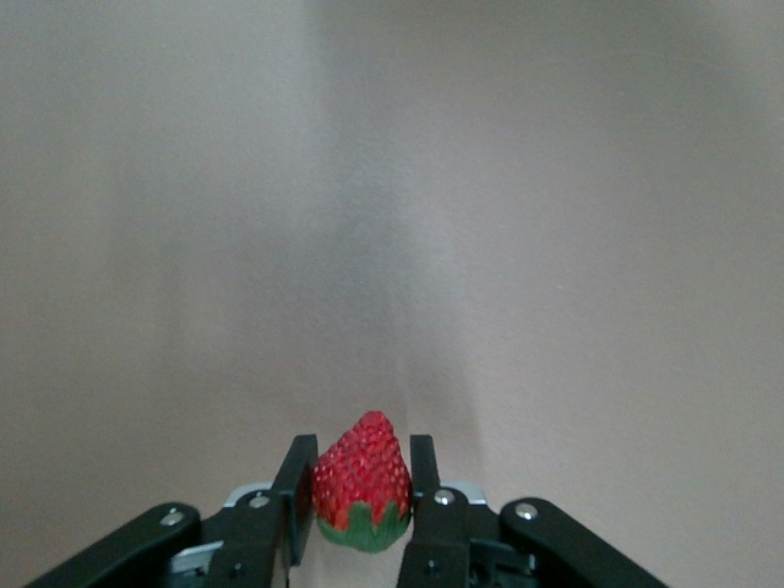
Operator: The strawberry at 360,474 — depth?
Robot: 135 millimetres.
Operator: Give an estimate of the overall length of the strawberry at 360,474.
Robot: 41 millimetres.
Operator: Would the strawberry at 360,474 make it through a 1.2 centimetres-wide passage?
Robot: Nope.
